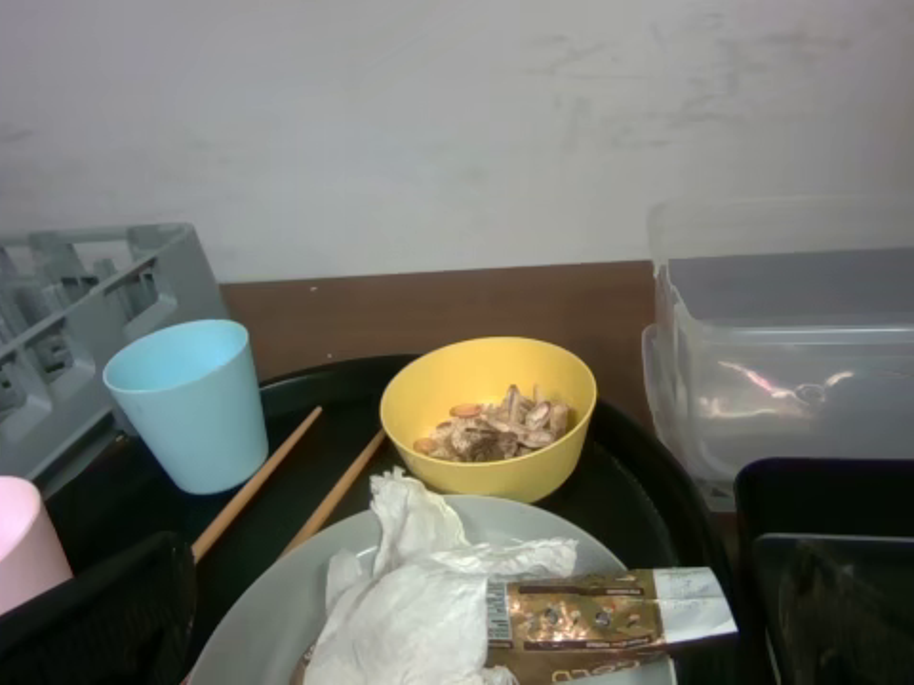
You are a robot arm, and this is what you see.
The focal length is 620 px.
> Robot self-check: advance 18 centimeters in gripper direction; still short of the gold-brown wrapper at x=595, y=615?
No.
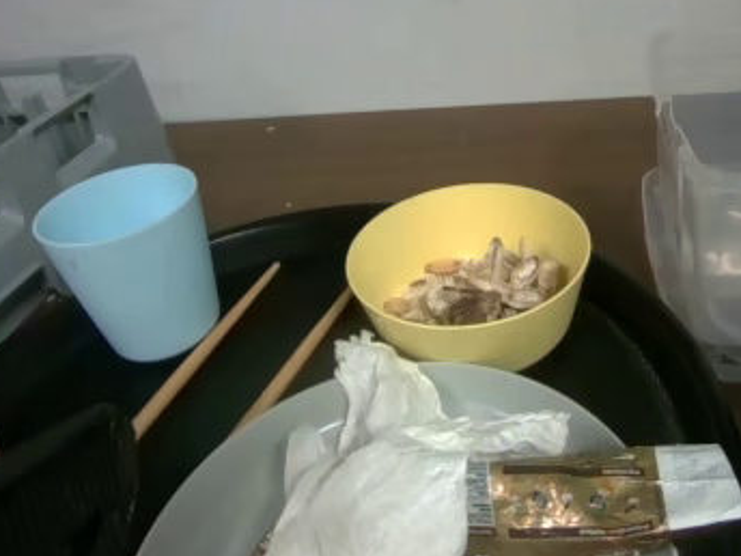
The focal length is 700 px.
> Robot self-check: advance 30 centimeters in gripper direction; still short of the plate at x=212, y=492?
No.
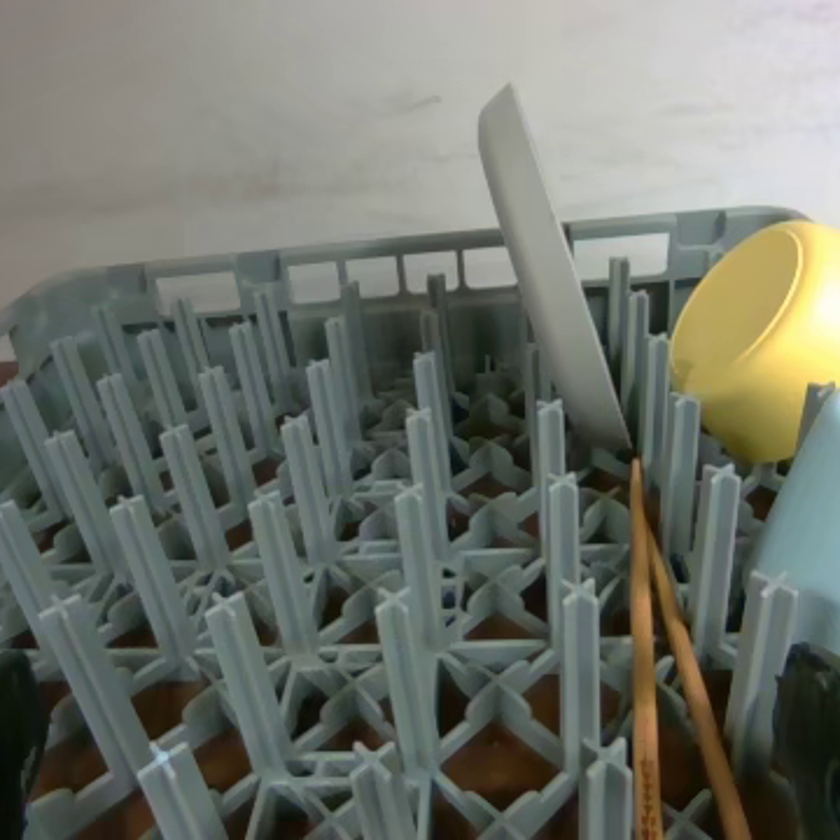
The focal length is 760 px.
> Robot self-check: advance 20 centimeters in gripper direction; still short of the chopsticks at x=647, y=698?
No.
